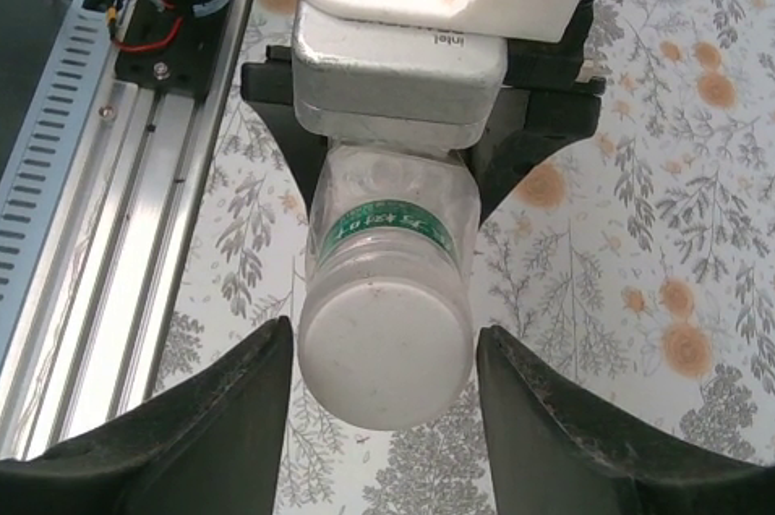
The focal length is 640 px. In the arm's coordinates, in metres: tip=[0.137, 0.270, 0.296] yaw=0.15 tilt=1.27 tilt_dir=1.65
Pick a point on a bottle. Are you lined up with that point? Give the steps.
Bottle: pixel (385, 276)
Spot straight below the gripper: (383, 338)
Gap right in the image ≈ -0.003 m
Gap up in the image ≈ 0.009 m
Image right, in the arm's axes = (cos(yaw), sin(yaw)) = (cos(0.15), sin(0.15)) = (0.989, 0.149)
Image up, in the arm's axes = (-sin(yaw), cos(yaw)) = (-0.149, 0.989)
Move = gap right × image right + gap up × image up = -0.003 × (0.989, 0.149) + 0.009 × (-0.149, 0.989) = (-0.004, 0.008) m
Target = tip + move = (0.137, 0.270) + (-0.004, 0.008) = (0.133, 0.278) m
Length of the move = √((-0.004)² + 0.008²) = 0.009 m
Lined up (within 0.02 m)? 0.009 < 0.02, so yes
